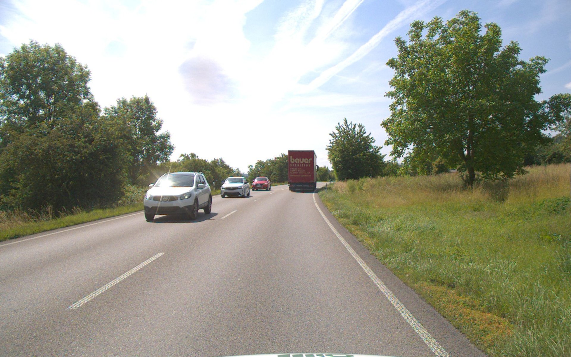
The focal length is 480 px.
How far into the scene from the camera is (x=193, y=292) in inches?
253

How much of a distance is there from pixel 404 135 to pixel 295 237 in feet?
49.3

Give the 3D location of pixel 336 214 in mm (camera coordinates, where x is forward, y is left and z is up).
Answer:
(18887, -1834, -1469)

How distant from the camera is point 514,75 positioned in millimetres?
27370

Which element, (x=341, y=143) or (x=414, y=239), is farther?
(x=341, y=143)

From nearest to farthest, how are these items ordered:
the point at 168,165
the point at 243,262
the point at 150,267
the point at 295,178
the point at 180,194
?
the point at 150,267 < the point at 243,262 < the point at 180,194 < the point at 295,178 < the point at 168,165

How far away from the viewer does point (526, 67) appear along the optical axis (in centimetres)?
2638

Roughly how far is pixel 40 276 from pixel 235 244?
434 cm

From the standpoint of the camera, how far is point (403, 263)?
838 cm

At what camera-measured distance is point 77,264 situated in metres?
8.50

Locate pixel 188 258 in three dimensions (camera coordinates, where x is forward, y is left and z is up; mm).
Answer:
(9095, 1927, -1500)

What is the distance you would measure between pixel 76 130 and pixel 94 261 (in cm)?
1868

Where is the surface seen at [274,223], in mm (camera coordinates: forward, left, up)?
(15969, 528, -1506)

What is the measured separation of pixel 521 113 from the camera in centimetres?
2425

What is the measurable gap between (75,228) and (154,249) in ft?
18.6

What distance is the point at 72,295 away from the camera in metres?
6.17

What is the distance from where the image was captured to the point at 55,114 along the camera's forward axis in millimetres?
31133

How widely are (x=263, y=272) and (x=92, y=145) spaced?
20952 mm

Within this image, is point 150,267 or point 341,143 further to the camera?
point 341,143

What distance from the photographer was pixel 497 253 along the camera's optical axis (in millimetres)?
8457

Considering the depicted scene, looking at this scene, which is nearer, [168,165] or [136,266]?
[136,266]

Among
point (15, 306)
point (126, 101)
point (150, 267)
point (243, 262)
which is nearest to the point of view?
point (15, 306)

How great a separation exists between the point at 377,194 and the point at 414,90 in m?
6.39
